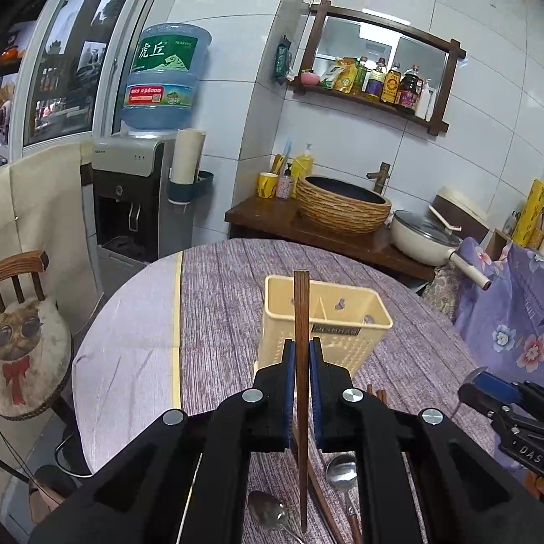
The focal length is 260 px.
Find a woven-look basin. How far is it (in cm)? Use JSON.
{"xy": [344, 205], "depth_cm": 80.9}
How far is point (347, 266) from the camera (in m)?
0.702
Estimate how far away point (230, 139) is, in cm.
77.7
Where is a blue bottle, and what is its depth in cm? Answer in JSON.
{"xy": [164, 80], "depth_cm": 49.7}
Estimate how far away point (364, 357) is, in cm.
29.8
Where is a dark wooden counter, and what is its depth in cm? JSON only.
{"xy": [268, 218], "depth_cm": 87.7}
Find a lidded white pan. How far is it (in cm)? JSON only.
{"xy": [423, 239], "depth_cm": 78.3}
